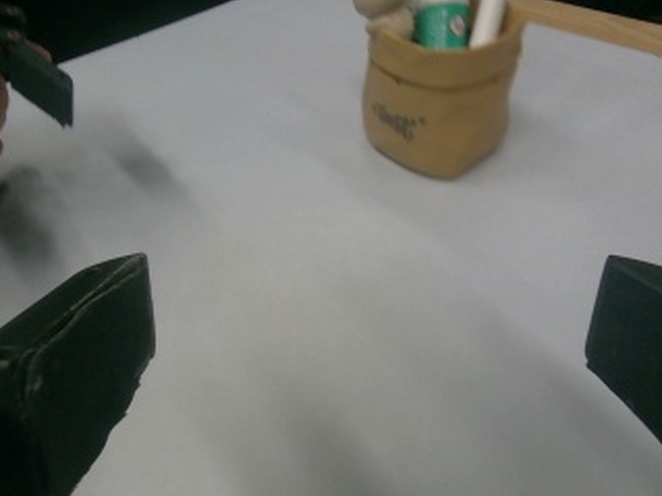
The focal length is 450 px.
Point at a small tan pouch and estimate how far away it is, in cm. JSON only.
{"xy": [434, 90], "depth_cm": 21.8}
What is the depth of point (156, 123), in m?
0.34
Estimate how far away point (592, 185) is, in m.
0.24
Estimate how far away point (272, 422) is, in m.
0.17
